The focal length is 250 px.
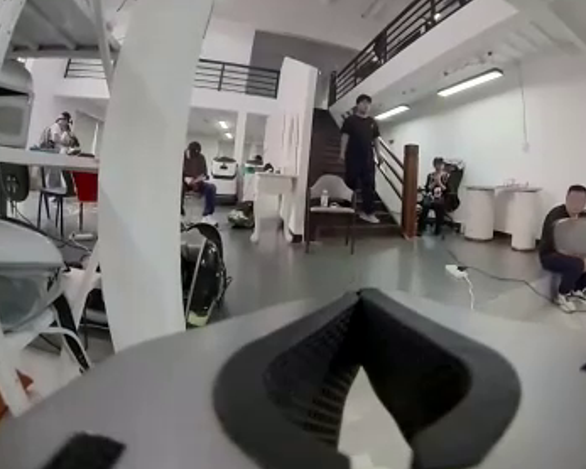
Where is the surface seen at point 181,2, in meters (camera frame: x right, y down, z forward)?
(-0.412, -0.710, 0.603)

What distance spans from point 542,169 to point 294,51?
594.4cm

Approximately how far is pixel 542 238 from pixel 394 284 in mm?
1471

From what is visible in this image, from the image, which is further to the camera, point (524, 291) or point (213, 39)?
point (213, 39)

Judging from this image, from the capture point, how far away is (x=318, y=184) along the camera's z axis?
8.338 feet

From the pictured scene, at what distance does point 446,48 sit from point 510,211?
7.252ft

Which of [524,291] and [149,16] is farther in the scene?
[524,291]

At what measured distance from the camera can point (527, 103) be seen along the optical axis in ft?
6.479

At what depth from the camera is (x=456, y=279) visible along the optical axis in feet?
5.441

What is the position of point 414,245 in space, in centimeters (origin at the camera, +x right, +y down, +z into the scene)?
(130.3, 16.3, 260.2)

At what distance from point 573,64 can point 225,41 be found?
257.67 inches

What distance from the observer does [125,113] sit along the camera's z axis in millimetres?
660

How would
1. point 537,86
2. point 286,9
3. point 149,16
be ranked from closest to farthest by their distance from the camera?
point 149,16, point 537,86, point 286,9

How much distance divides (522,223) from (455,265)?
1.176 m

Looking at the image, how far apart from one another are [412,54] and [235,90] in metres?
4.142

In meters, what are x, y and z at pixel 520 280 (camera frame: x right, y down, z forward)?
(1.631, 0.451, 1.461)

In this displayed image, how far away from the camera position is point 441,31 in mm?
1912

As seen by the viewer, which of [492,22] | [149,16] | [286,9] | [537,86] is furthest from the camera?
[286,9]

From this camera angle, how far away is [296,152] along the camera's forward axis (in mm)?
2684

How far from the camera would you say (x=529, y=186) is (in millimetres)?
2191

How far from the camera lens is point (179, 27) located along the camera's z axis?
64.2cm

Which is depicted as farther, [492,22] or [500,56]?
[500,56]

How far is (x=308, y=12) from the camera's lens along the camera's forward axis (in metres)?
4.806
